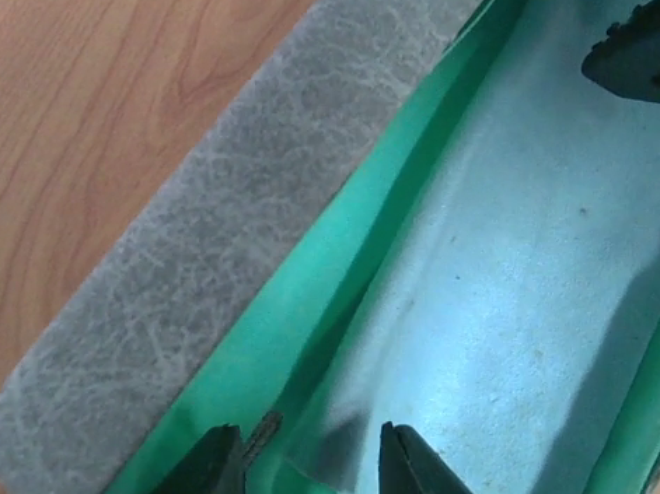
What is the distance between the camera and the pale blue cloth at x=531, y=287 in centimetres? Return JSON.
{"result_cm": 12.8}
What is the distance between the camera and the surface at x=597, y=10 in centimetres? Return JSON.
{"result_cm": 14.0}
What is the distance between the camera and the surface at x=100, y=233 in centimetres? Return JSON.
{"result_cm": 15.0}
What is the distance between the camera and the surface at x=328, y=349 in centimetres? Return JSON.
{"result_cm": 12.3}
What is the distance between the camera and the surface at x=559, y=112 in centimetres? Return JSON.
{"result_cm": 14.0}
